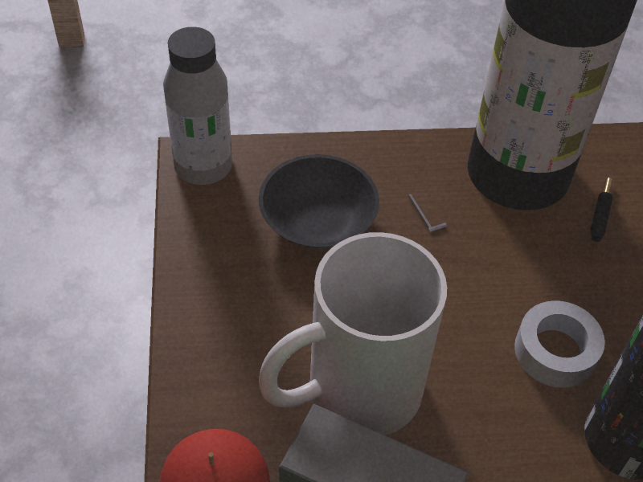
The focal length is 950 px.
(1) Find the depth of the bowl at (318, 200). Report lengths in cm. Just the number.
Solution: 67.2
(2) What is the true 3D distance from the bowl at (318, 200) to the mug at (371, 303), in cm? Just the number.
Solution: 12.4
(3) From where this photo was taken, how far away is the plug at (601, 213), in cm? Just the number.
Solution: 66.6
(4) So how far is pixel (470, 116) from the plug at (601, 213), in cm? Just the number.
Solution: 117.2
(5) Depth reading at pixel (605, 45), in cm? Just the number.
Solution: 56.4
(6) I want the one farther from the camera, pixel (118, 298) or the mug at (371, 303).
Solution: pixel (118, 298)
(7) Which one's further back, pixel (631, 41) or pixel (206, 91)?
Solution: pixel (631, 41)
(8) Which is more close to camera, pixel (182, 271) or pixel (23, 203)?
Solution: pixel (182, 271)
